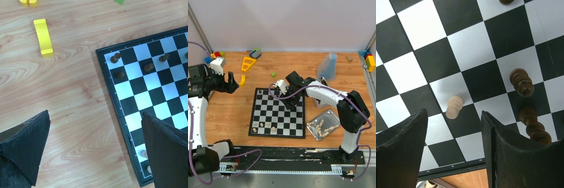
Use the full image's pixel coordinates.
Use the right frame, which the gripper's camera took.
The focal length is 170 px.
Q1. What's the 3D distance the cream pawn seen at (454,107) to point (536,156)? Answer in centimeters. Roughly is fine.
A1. 12 centimeters

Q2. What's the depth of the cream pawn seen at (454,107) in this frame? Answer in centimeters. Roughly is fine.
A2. 16 centimeters

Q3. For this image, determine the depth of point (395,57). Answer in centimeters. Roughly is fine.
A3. 16 centimeters

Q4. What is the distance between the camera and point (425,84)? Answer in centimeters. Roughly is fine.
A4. 17 centimeters

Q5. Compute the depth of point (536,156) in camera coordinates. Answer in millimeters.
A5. 44 millimeters

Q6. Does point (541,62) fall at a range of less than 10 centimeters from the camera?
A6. no

